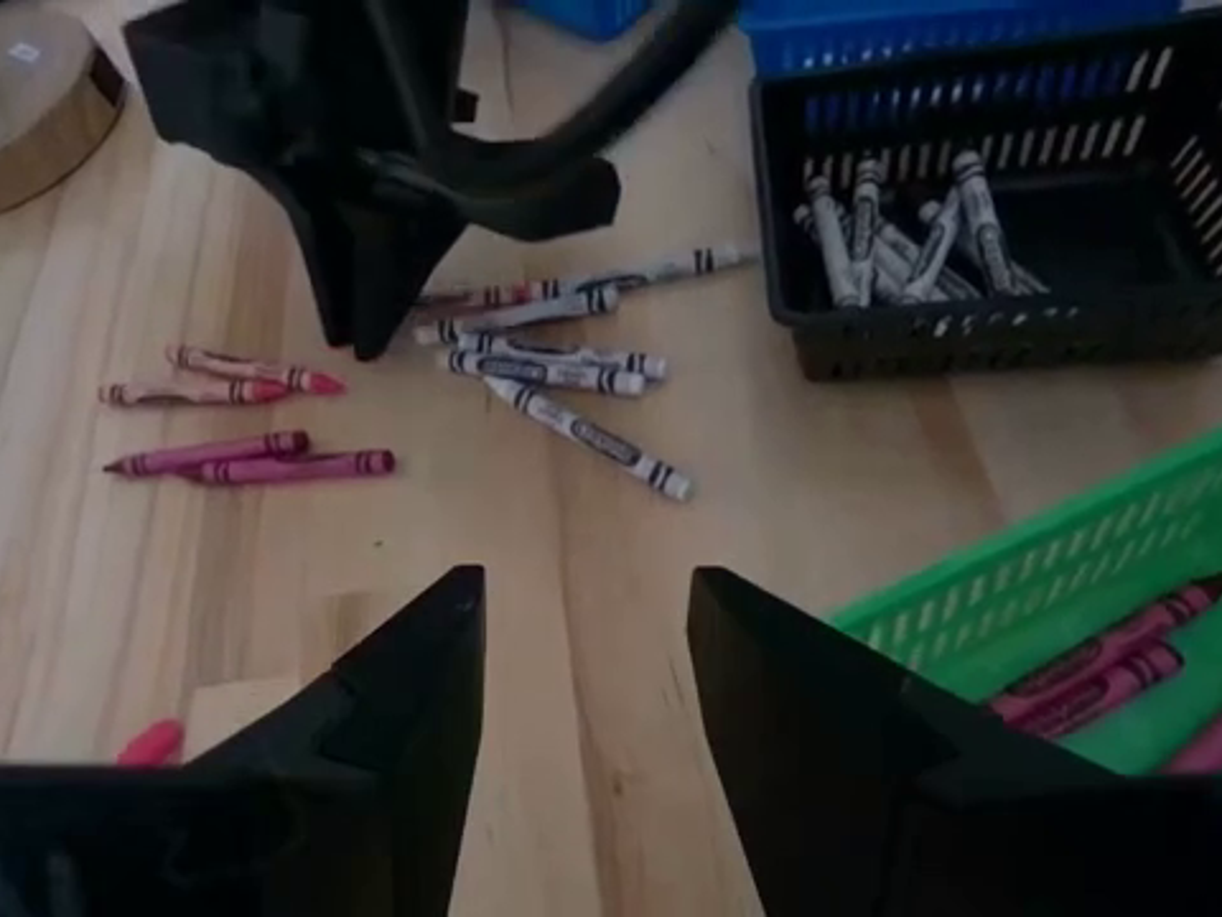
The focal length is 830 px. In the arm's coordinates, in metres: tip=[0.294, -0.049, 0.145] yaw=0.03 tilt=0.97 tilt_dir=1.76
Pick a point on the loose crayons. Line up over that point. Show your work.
Loose crayons: pixel (553, 370)
Going straight down, the gripper lands at: (678, 826)
Offset right in the picture ≈ -0.028 m
Offset up in the picture ≈ 0.156 m
Picture right, in the arm's axes = (cos(yaw), sin(yaw)) = (cos(0.03), sin(0.03)) = (1.000, 0.030)
Picture up, in the arm's axes = (-sin(yaw), cos(yaw)) = (-0.030, 1.000)
Move = offset right × picture right + offset up × picture up = -0.028 × (1.000, 0.030) + 0.156 × (-0.030, 1.000) = (-0.033, 0.155) m
Target = tip + move = (0.294, -0.049) + (-0.033, 0.155) = (0.261, 0.106) m
Length of the move = √((-0.033)² + 0.155²) = 0.158 m
Lined up before the move (within 0.02 m)? 0.158 ≥ 0.02, so no
